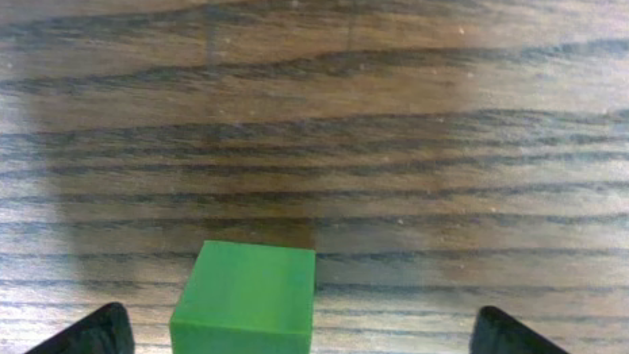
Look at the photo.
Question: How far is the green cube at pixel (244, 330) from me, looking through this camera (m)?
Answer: 0.078 metres

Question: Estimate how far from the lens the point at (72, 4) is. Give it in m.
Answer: 0.079 metres

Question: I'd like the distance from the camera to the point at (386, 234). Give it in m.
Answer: 0.099 metres

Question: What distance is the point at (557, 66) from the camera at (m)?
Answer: 0.082 metres

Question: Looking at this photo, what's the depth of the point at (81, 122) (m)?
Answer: 0.089 metres

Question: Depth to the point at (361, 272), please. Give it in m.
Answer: 0.103 metres

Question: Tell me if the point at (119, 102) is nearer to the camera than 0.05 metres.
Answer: No

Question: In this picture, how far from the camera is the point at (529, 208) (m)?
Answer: 0.095 metres

